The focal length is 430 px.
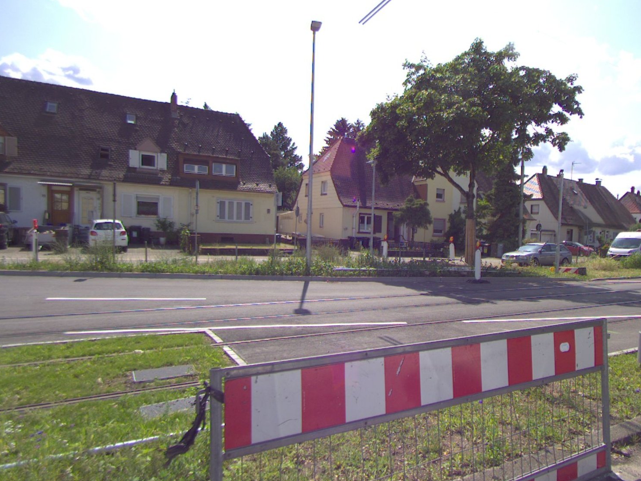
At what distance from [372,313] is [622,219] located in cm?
6343

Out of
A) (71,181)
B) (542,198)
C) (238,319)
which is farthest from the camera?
(542,198)

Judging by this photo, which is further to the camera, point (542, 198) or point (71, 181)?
point (542, 198)

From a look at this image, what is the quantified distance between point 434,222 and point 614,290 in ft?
79.9

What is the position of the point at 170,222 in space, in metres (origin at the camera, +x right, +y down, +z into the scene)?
(-9.30, -1.03, 27.49)

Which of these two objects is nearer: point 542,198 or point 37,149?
point 37,149

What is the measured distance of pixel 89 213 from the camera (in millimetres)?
26129

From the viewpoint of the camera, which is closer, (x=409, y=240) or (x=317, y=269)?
(x=317, y=269)

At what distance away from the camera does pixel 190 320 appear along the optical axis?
294 inches

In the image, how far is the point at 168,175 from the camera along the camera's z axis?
27.7 meters

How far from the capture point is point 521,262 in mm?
20898

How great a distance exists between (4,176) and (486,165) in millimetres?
25943

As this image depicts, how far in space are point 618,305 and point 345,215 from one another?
23560 mm

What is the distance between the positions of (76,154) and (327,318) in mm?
24208

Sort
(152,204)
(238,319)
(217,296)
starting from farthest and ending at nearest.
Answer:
(152,204) > (217,296) > (238,319)

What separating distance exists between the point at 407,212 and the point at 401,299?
72.1 feet

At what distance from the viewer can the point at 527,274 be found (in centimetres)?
1695

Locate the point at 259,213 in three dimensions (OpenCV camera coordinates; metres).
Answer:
(-4.15, -1.77, 29.95)

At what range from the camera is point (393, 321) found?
7.92 m

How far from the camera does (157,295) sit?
9822 millimetres

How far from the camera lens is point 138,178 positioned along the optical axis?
26.7 metres

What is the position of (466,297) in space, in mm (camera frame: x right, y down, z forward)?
(3887, 1457, 11023)

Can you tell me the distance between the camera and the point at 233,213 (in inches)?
1150
